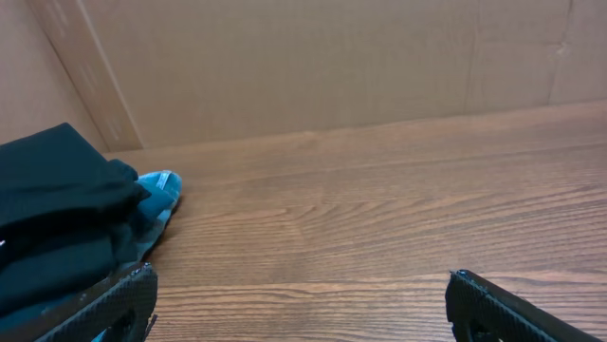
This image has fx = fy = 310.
The surface at (547, 131) sits 48.5 centimeters from the camera.
Between the surface at (584, 195) and the surface at (128, 324), the more distant from the lens is the surface at (584, 195).
Comparing how far the surface at (533, 224) and the surface at (223, 70) are from the camera, the nearer is the surface at (533, 224).
The surface at (124, 199) appears at a camera distance of 28.8 centimeters.
The distance from the camera to the surface at (309, 323) is 26.3 centimeters.
The straight-line distance between the surface at (533, 224) and the surface at (547, 131) is 24.9 centimeters.
